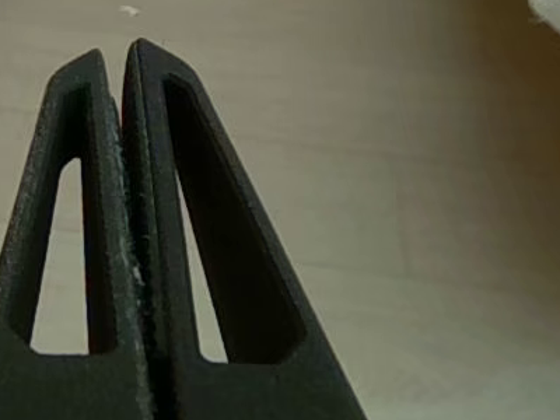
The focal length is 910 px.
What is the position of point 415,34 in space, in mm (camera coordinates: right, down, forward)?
(190, -262, 1433)

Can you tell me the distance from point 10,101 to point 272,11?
0.455 m

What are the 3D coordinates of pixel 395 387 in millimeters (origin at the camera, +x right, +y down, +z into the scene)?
(102, 168, 963)

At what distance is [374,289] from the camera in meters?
1.050

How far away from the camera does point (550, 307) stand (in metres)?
1.075

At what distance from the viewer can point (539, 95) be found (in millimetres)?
1365

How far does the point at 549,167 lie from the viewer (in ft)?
4.114

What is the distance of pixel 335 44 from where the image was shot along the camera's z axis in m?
1.382

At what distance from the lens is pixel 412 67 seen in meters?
1.370

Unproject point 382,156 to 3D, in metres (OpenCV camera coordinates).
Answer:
(0.120, -0.070, 1.217)

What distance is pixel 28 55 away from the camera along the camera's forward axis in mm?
1235

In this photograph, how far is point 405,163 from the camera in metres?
1.210

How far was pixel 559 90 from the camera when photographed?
1.384 meters
